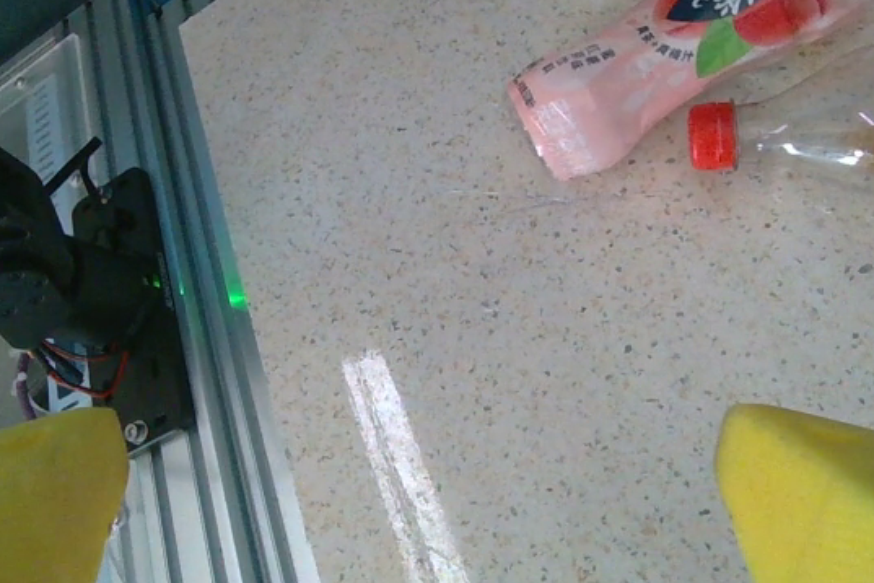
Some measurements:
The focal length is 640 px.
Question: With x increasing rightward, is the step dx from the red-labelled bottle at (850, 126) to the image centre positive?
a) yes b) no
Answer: b

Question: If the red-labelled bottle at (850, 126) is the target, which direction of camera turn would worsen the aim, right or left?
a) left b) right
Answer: a

